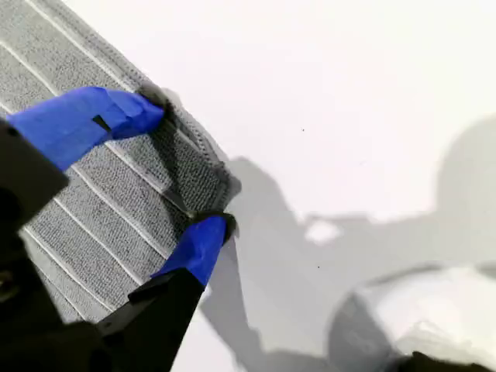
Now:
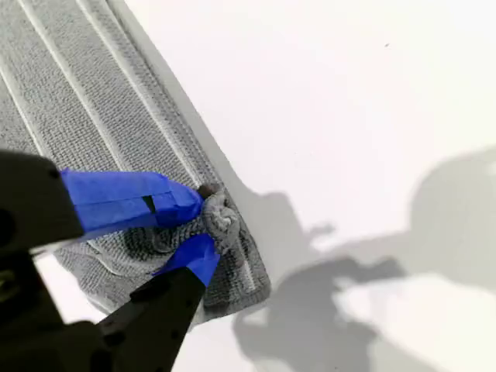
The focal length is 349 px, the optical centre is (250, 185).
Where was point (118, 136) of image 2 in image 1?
out of view
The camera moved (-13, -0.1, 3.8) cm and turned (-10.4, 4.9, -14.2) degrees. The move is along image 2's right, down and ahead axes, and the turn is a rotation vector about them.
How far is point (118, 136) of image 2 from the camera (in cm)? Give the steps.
In image 1: out of view, so can't triangulate
Depth by eye ≈ 15.7 cm
